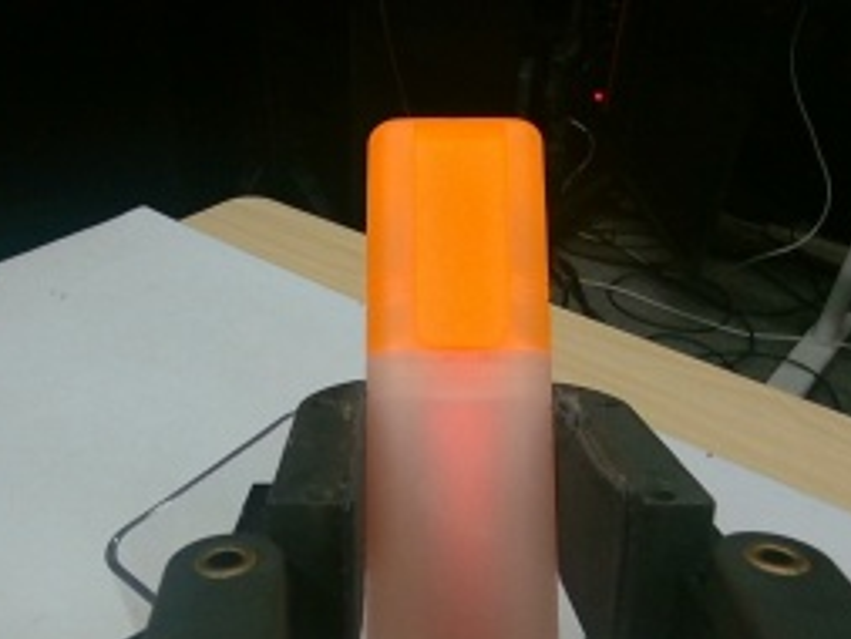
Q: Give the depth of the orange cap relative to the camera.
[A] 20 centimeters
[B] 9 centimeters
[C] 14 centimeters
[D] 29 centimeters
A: B
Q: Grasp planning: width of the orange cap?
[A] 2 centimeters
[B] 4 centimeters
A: A
